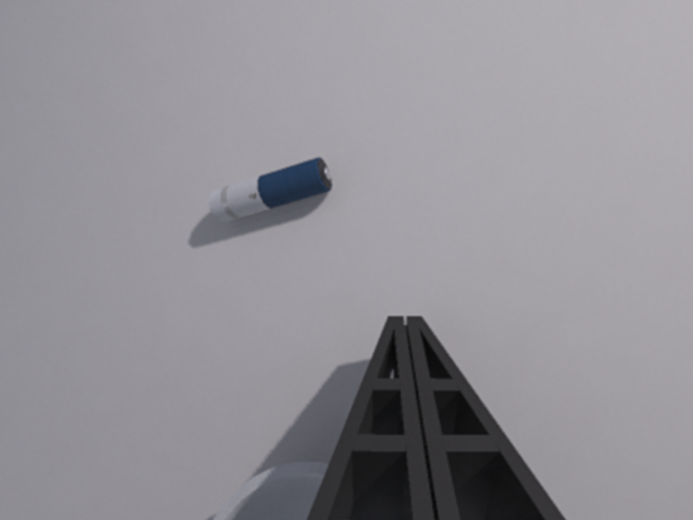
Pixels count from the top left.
Tell me whether the jaws would still fall short of the battery once pushed 8 cm along their axis. No.
From the camera, how far is point (505, 9) in cm? Round it. Number only. 14
The battery, relative to the gripper: left side or right side? left
Please report the left/right offset of point (505, 9) from the gripper. [cm] Round it. 5 to the right
How far vertically does the battery sit from the gripper's forward line, in the gripper's own frame in cm? Round it. 3 up
Along the gripper frame's vertical axis, how far is point (505, 9) from where the gripper points in cm? Round it. 10 up
